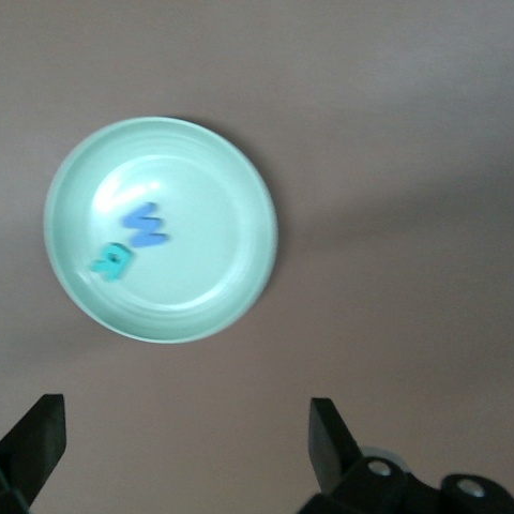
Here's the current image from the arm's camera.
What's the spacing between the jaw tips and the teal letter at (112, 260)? 24.6 cm
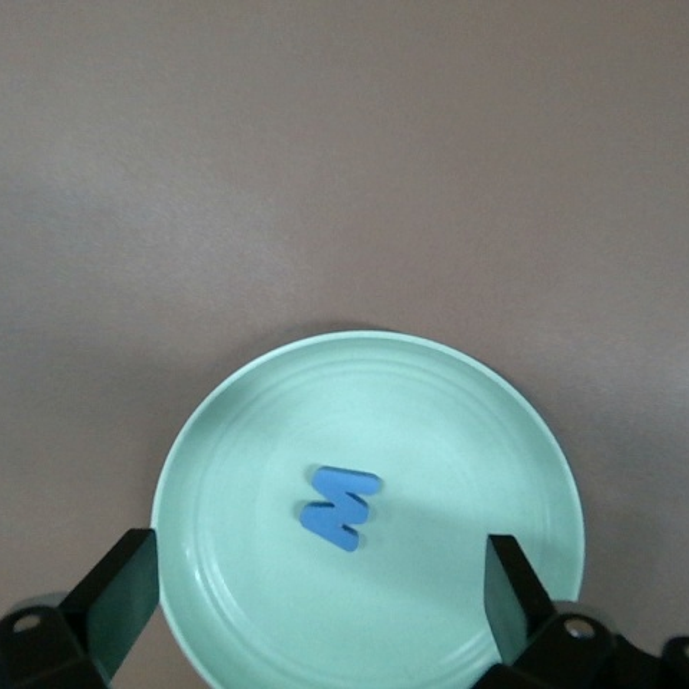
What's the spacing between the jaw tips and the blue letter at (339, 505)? 11.0 cm
